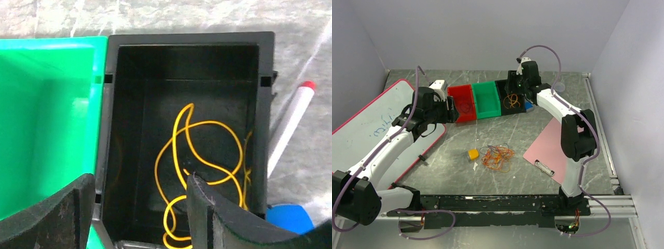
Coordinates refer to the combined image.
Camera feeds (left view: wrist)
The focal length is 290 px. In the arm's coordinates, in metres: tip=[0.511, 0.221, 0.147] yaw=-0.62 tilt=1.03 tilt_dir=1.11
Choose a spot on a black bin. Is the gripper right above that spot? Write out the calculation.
Black bin: at (184, 72)
Where the gripper would land: (180, 183)
Error right in the picture ≈ 0.009 m
Error up in the picture ≈ 0.097 m
Picture right, in the arm's axes = (cos(yaw), sin(yaw)) = (cos(-0.62), sin(-0.62)) = (0.814, -0.581)
Picture up, in the arm's axes = (-sin(yaw), cos(yaw)) = (0.581, 0.814)
Move = error right × picture right + error up × picture up = 0.009 × (0.814, -0.581) + 0.097 × (0.581, 0.814) = (0.064, 0.074) m
New position = tip + move = (0.511, 0.221) + (0.064, 0.074) = (0.575, 0.295) m
Length of the move = √(0.064² + 0.074²) = 0.098 m
Lined up (within 0.02 m)? 0.098 ≥ 0.02, so no
